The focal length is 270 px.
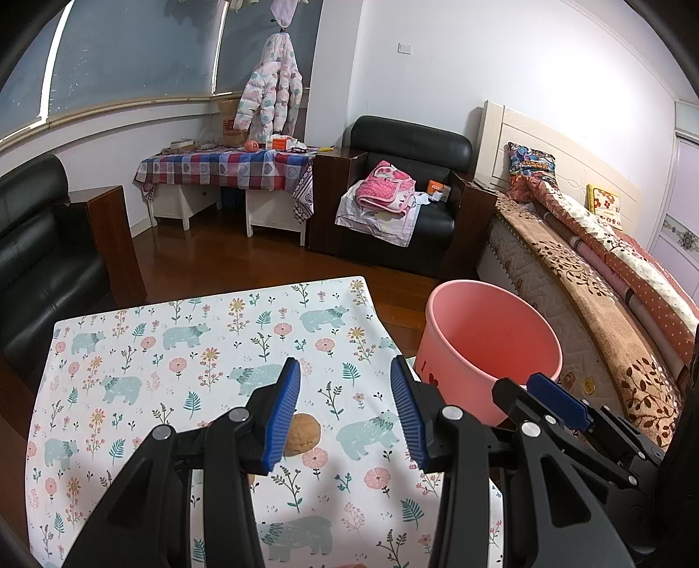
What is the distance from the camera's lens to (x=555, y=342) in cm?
31.7

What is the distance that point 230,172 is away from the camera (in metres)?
1.284

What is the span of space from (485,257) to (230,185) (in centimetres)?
143.6

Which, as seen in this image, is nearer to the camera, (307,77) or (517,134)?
(517,134)

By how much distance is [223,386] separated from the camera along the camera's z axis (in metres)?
0.254

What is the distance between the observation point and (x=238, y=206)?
1918mm

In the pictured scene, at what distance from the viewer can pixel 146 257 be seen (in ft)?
4.262

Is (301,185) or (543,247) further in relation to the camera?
(301,185)

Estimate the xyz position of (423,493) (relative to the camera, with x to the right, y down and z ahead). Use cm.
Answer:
(6.7, 17.5, 18.7)

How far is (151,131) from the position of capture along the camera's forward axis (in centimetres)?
125.5

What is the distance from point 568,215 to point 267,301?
127.2cm

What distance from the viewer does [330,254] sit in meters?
1.474

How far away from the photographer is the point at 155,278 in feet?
3.789

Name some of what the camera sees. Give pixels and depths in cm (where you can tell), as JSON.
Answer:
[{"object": "floral tablecloth", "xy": [184, 350], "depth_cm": 27.8}, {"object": "black sofa", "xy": [39, 258]}, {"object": "black armchair", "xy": [412, 141], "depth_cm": 147.0}, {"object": "bucket", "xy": [492, 345], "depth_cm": 45.1}, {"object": "bed", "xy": [612, 271]}, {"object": "checked side table", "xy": [223, 168], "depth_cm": 127.7}]

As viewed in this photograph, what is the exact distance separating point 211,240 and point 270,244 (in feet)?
1.337

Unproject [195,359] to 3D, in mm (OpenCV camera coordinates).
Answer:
(-177, 73, 272)

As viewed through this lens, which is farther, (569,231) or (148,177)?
(148,177)

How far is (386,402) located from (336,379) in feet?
0.200
